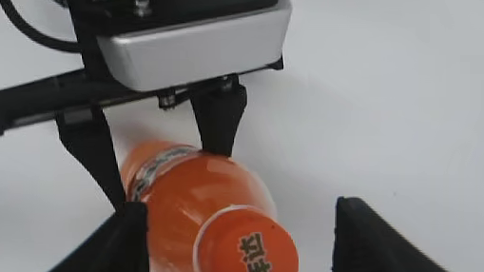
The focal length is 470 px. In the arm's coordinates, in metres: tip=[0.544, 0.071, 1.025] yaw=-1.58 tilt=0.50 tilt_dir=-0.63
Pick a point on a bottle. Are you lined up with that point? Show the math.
Bottle: at (216, 241)
Going straight down, the gripper lands at: (208, 210)
Error right in the image ≈ -0.001 m
Error up in the image ≈ -0.008 m
Image right, in the arm's axes = (cos(yaw), sin(yaw)) = (cos(-1.58), sin(-1.58)) = (-0.009, -1.000)
Image up, in the arm's axes = (-sin(yaw), cos(yaw)) = (1.000, -0.009)
Move = error right × image right + error up × image up = -0.001 × (-0.009, -1.000) + (-0.008) × (1.000, -0.009) = (-0.008, 0.001) m
Target = tip + move = (0.544, 0.071) + (-0.008, 0.001) = (0.536, 0.072) m
Length of the move = √((-0.008)² + 0.001²) = 0.008 m
Lined up (within 0.02 m)? 0.008 < 0.02, so yes
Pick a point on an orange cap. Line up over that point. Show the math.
Orange cap: at (245, 256)
Going straight down, the gripper lands at: (208, 210)
Error right in the image ≈ 0.007 m
Error up in the image ≈ -0.012 m
Image right, in the arm's axes = (cos(yaw), sin(yaw)) = (cos(-1.58), sin(-1.58)) = (-0.009, -1.000)
Image up, in the arm's axes = (-sin(yaw), cos(yaw)) = (1.000, -0.009)
Move = error right × image right + error up × image up = 0.007 × (-0.009, -1.000) + (-0.012) × (1.000, -0.009) = (-0.012, -0.007) m
Target = tip + move = (0.544, 0.071) + (-0.012, -0.007) = (0.532, 0.064) m
Length of the move = √((-0.012)² + (-0.007)²) = 0.014 m
Lined up before the move (within 0.02 m)? 0.014 < 0.02, so yes
